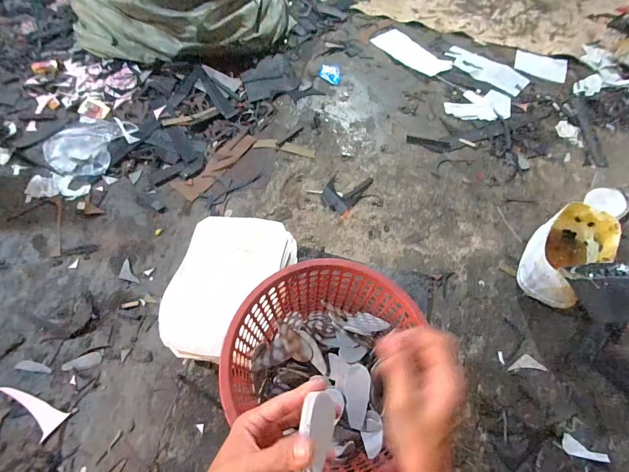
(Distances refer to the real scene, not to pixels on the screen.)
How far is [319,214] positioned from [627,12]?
137.7cm

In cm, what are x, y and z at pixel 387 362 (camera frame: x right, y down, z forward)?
(7.4, 12.7, 32.9)

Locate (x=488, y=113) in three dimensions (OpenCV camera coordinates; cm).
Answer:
(52.6, -36.9, 98.3)

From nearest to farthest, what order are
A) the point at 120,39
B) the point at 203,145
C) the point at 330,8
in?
the point at 203,145 < the point at 120,39 < the point at 330,8

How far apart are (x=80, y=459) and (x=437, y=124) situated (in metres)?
1.132

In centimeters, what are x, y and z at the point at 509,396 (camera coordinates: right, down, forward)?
(35.7, 29.3, 59.7)

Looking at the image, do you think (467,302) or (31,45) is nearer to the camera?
(467,302)

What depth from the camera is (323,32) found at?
47.28 inches

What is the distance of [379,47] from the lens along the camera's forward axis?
1.173 metres

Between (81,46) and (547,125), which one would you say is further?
(81,46)

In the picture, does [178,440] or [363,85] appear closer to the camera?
[178,440]

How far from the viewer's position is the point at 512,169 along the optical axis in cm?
88.7

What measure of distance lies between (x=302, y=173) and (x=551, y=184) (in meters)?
0.666

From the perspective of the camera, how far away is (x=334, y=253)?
766 millimetres

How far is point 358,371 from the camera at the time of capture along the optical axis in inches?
17.18

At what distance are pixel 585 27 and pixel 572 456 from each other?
1.496 metres

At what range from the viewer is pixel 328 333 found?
19.60 inches

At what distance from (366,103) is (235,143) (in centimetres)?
41.9

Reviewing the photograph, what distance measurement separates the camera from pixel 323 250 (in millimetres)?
769

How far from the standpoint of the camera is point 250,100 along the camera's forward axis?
3.370 feet

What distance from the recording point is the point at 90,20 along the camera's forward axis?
110.4 centimetres

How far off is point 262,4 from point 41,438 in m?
1.275

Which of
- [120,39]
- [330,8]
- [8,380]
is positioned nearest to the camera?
[8,380]
